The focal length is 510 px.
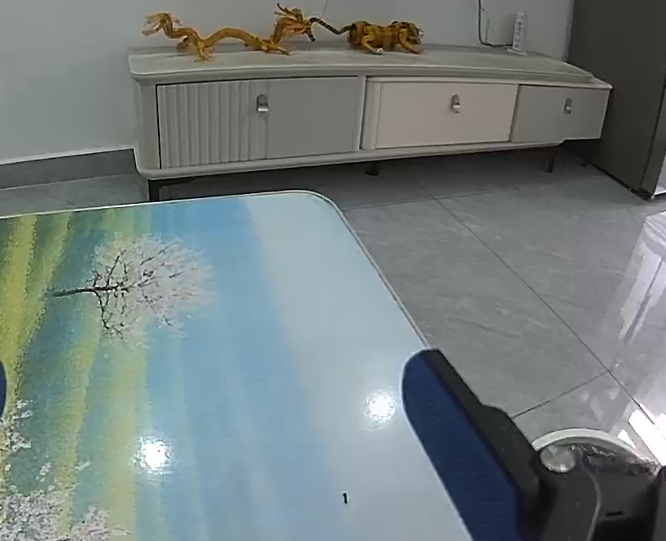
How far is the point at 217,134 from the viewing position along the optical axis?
125.0 centimetres

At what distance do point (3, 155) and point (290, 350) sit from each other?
1.46 m

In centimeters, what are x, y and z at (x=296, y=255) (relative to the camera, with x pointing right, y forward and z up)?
(-3.0, 41.9, 1.2)

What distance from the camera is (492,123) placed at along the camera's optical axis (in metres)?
1.62

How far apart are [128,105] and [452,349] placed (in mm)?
1160

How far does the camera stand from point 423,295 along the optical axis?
116.9 cm

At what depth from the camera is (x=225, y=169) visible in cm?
132.3

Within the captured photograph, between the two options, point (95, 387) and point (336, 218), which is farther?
point (336, 218)

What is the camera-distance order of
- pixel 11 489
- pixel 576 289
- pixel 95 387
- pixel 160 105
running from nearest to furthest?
pixel 11 489
pixel 95 387
pixel 160 105
pixel 576 289

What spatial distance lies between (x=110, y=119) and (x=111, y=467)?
1.41 metres

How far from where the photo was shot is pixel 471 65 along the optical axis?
1.51m

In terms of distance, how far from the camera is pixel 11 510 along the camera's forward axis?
0.651 feet

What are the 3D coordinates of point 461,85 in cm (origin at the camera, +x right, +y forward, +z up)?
(42.9, 148.4, 56.0)

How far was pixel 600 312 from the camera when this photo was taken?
1.18 metres

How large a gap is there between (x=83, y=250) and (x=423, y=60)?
1.34 meters

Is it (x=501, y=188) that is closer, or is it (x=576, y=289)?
(x=576, y=289)

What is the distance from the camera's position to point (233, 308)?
1.170 feet

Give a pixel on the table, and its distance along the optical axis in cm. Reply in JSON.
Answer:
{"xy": [131, 313], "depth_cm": 33.6}
